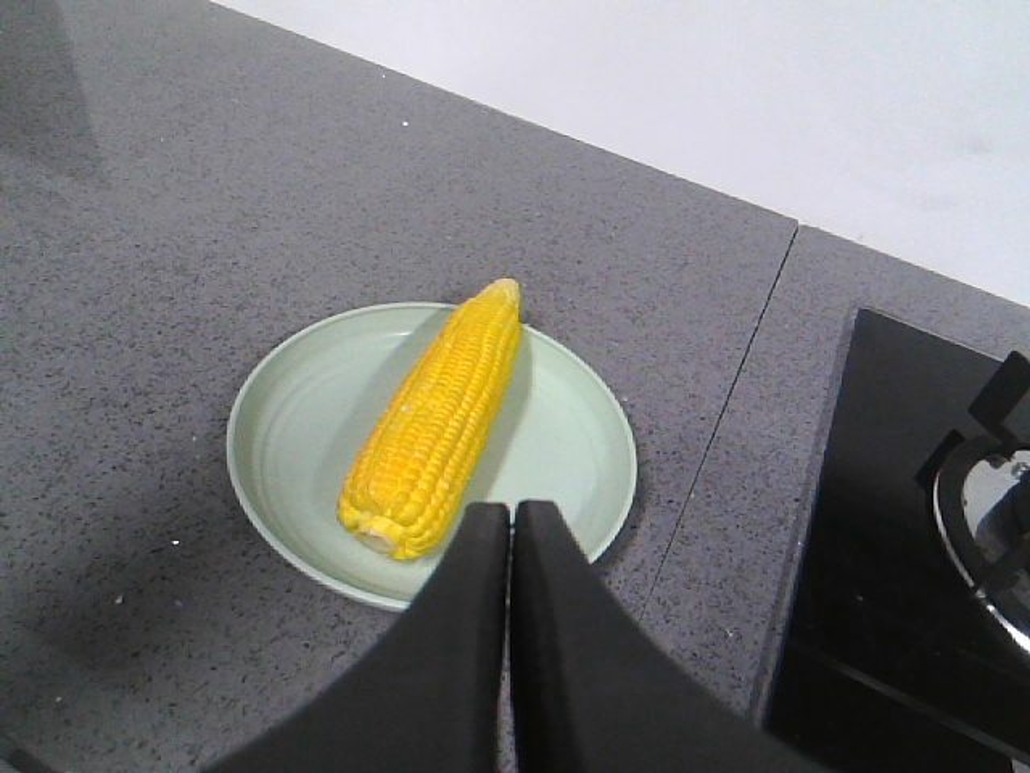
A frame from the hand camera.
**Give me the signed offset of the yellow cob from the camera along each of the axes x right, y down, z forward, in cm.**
(-4.4, 4.6, 34.0)

